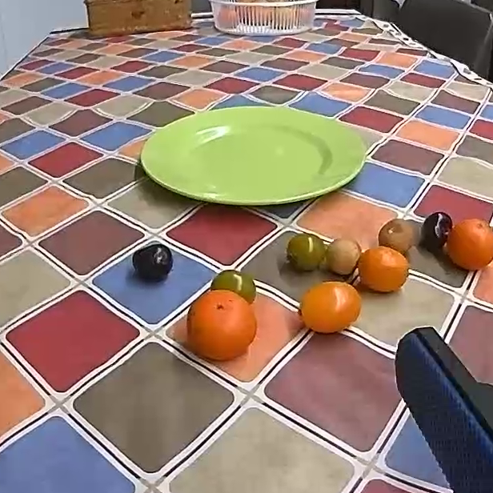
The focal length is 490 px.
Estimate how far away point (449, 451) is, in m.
0.08
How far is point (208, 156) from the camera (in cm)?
49.7
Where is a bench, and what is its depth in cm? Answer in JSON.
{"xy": [118, 457], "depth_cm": 21.9}
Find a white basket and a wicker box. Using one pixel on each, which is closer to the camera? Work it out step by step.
White basket: pixel (264, 11), depth ≈ 100.3 cm
Wicker box: pixel (137, 11), depth ≈ 111.4 cm
Depths: 100.3 < 111.4
Answer: white basket
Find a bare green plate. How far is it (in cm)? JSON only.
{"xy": [253, 157], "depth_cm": 49.2}
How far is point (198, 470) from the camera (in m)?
0.21
